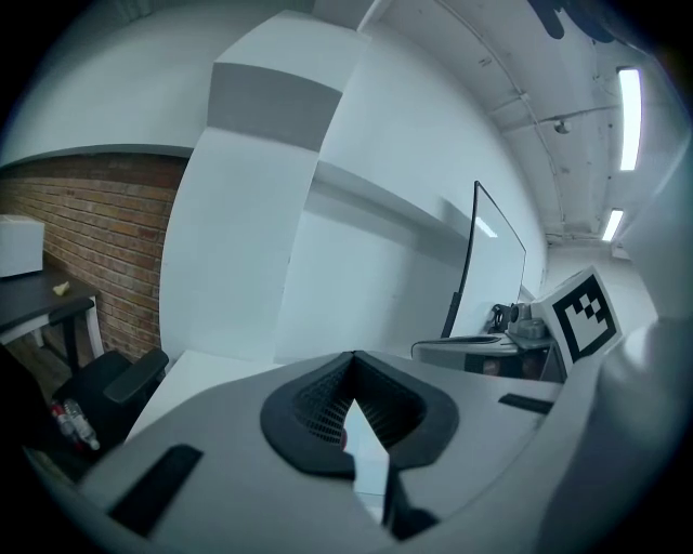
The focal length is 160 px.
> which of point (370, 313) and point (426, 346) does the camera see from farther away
Point (370, 313)
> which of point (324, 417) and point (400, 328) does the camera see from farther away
Point (400, 328)
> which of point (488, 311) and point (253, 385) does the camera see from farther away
Point (488, 311)
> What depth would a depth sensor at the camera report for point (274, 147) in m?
About 0.409 metres
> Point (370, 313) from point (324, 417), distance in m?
About 0.780 metres
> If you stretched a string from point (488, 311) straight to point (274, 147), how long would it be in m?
About 1.329 metres
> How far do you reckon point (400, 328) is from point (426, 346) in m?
About 0.843 metres
